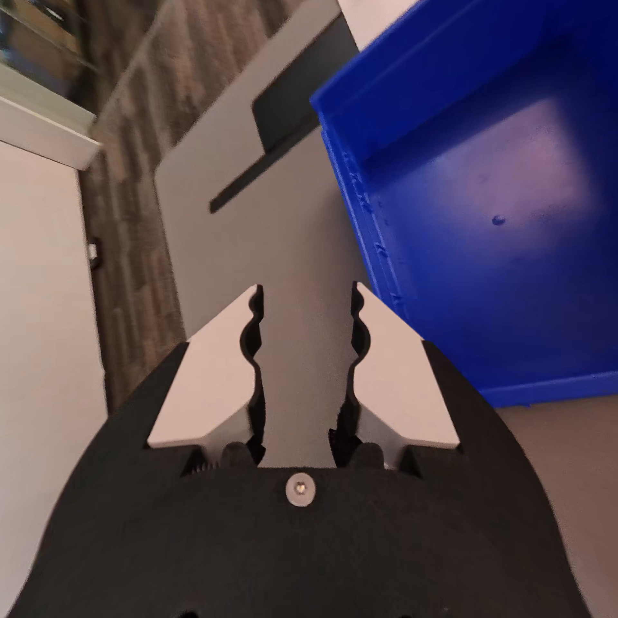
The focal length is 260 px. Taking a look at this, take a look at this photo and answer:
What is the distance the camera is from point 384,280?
8.43 inches

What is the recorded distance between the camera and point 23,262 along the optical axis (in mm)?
2029

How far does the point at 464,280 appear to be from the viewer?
0.25 meters

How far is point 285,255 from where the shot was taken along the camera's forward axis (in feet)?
1.20

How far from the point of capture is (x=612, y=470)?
0.657 ft

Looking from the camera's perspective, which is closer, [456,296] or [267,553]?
[267,553]

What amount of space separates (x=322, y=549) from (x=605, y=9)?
352mm

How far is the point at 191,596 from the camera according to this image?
39 mm

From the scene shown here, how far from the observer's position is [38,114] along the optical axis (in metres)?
2.10

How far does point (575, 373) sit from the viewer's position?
0.21 meters

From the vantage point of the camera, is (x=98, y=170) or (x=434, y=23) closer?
(x=434, y=23)

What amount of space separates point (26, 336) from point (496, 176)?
2820 mm

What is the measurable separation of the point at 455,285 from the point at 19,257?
3009 mm

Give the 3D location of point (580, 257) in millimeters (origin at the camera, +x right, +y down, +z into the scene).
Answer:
(222, -42, 213)

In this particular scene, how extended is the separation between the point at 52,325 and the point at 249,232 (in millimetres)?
2535

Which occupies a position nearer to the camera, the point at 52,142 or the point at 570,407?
the point at 570,407

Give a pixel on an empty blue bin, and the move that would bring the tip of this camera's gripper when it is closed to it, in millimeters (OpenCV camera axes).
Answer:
(485, 207), offset (169, -82, 94)

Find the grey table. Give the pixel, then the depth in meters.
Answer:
[294,234], 0.360 meters

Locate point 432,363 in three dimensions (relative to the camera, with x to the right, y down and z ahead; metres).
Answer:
(0.040, 0.017, 0.083)
